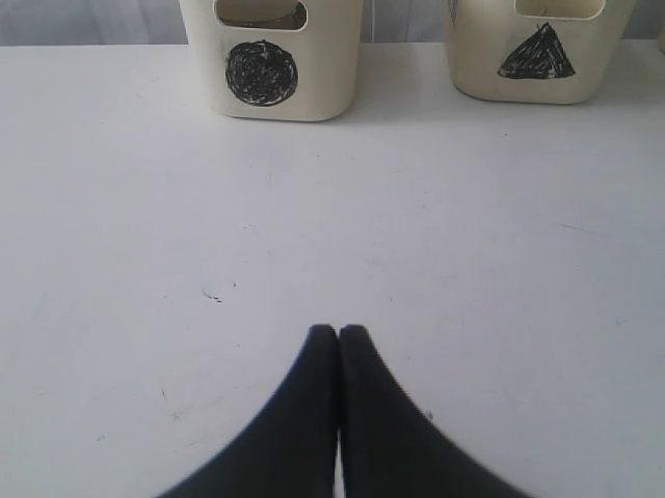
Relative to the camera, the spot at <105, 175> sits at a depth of 0.434 meters.
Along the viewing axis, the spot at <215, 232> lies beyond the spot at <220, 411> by 0.110 meters.
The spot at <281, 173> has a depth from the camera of 0.440 meters.
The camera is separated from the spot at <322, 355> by 0.099 meters.
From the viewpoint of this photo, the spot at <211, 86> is 0.489 meters away.
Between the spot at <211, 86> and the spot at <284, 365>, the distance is 0.305 meters.
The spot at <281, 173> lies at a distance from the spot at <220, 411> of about 0.223 meters.
